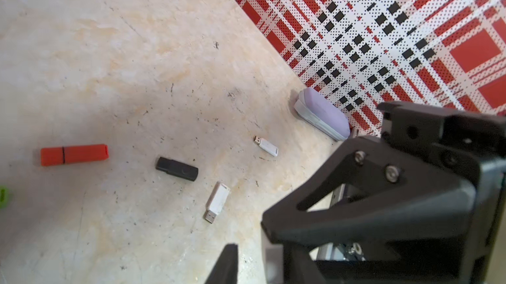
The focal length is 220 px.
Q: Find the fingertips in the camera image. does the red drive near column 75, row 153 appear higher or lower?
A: Higher
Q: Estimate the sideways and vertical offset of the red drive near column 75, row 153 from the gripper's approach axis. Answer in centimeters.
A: Left: 20.0 cm, then down: 4.1 cm
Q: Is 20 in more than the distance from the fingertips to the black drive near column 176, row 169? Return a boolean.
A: True
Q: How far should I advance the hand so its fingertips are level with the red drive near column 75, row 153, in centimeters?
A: Around 13.7 cm
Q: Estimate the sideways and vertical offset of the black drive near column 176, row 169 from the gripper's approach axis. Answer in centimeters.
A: Left: 11.4 cm, then down: 9.0 cm
